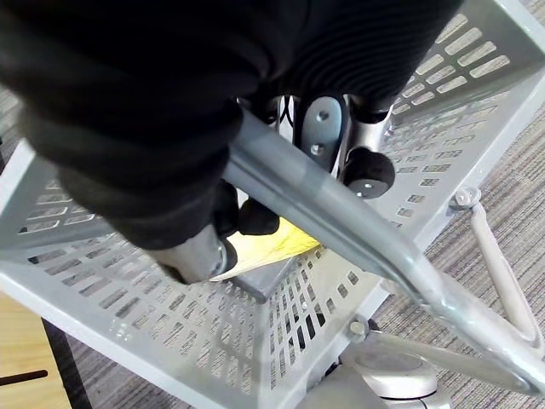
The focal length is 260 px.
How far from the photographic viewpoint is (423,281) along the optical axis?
0.090m

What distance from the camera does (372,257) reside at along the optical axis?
91 millimetres

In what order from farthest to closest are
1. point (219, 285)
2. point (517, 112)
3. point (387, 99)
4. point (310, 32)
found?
point (219, 285) → point (517, 112) → point (387, 99) → point (310, 32)

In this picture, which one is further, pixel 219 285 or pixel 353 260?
pixel 219 285

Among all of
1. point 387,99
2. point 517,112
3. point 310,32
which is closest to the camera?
point 310,32

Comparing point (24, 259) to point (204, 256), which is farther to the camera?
point (24, 259)

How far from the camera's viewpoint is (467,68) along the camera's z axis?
8.97 inches

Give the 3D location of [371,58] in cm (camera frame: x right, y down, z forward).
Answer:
(2.6, -3.9, 6.5)

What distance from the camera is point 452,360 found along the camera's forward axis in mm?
149

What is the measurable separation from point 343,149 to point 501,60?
0.654ft

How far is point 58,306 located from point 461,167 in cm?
31.0

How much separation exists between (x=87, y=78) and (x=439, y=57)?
0.988 feet

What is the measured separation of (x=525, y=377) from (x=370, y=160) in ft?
0.382

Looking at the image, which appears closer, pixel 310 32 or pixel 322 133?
pixel 310 32

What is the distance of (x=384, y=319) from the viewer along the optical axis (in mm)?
585

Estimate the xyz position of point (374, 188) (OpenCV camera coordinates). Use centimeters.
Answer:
(4.6, -1.1, 10.9)

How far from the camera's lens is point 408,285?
0.092 meters

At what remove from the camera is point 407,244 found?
0.088 m

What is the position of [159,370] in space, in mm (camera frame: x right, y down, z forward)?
(-79, 115, 191)

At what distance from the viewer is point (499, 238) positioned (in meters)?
0.593

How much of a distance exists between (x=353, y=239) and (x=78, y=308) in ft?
0.691

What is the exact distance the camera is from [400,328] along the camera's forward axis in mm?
572

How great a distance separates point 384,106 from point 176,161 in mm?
75
